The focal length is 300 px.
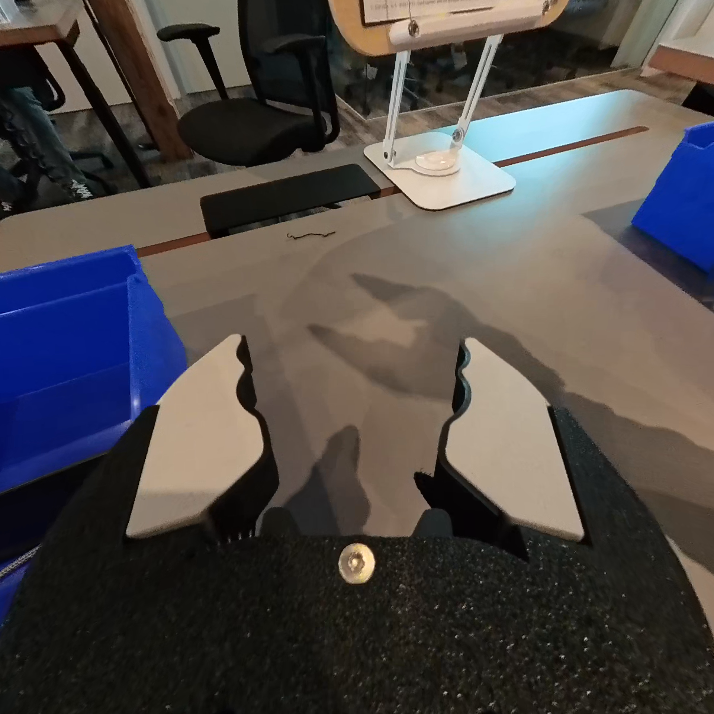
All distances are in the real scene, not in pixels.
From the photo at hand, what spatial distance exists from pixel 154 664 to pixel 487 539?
0.197 feet

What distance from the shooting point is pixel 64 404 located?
0.26m

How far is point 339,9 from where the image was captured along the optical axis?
0.29m

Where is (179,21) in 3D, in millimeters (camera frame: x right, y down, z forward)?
(-1455, -2755, 2459)

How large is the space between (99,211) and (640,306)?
0.69 metres

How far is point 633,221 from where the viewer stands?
38.2cm

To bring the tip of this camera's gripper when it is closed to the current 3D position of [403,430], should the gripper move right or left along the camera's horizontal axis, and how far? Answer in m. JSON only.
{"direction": "right", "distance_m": 0.038}

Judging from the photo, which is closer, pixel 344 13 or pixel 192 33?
pixel 344 13

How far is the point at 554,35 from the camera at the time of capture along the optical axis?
275.3 cm

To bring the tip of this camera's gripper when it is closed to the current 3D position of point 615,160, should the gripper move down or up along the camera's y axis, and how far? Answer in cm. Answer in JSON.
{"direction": "up", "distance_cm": 31.0}

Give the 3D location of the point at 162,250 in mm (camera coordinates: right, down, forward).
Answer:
(-245, -135, 377)

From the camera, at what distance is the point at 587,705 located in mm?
36

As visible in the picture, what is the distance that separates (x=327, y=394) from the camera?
260 millimetres

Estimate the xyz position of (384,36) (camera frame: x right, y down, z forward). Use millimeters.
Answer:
(29, -337, 315)

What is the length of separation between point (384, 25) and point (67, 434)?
48.7 cm

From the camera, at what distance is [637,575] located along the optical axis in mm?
51

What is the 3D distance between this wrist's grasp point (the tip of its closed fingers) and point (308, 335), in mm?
161

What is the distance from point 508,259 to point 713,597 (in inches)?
12.43

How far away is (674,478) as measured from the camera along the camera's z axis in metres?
0.22

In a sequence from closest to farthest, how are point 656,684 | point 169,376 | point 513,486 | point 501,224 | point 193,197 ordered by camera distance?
1. point 656,684
2. point 513,486
3. point 169,376
4. point 501,224
5. point 193,197

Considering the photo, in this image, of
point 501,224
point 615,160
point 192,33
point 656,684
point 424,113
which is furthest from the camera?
point 424,113

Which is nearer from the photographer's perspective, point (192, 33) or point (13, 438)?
point (13, 438)

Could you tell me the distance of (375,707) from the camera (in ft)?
0.12

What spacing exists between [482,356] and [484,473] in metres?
0.05

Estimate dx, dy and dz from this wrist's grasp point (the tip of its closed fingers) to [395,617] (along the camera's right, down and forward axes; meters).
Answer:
(0.006, 0.047, -0.100)

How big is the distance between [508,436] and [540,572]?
0.101 feet

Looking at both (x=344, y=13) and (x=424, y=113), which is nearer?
(x=344, y=13)
